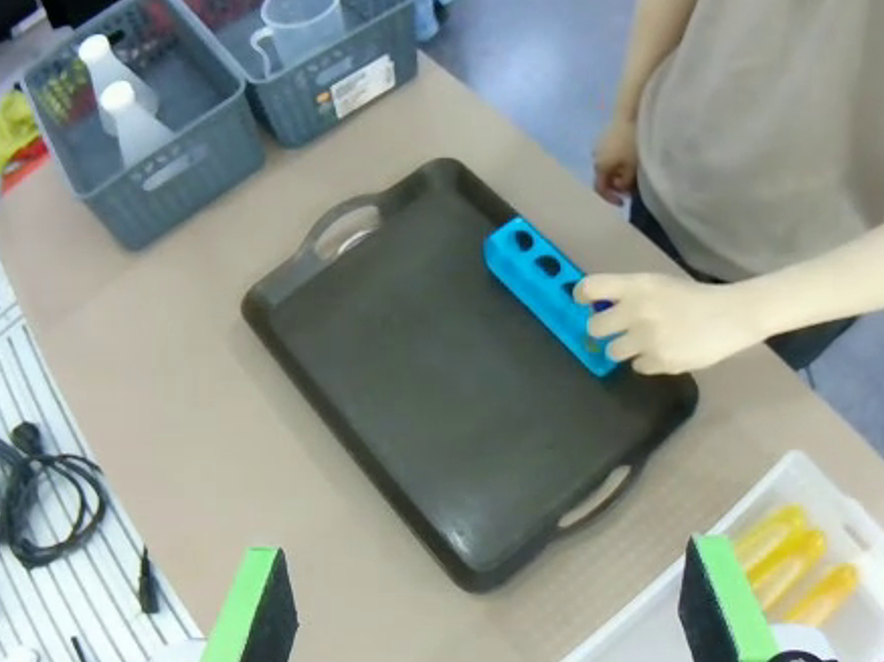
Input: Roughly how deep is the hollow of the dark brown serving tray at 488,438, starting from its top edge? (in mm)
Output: 22 millimetres
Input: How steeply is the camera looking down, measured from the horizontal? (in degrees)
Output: 63°
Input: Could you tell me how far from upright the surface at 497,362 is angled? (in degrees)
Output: 90°
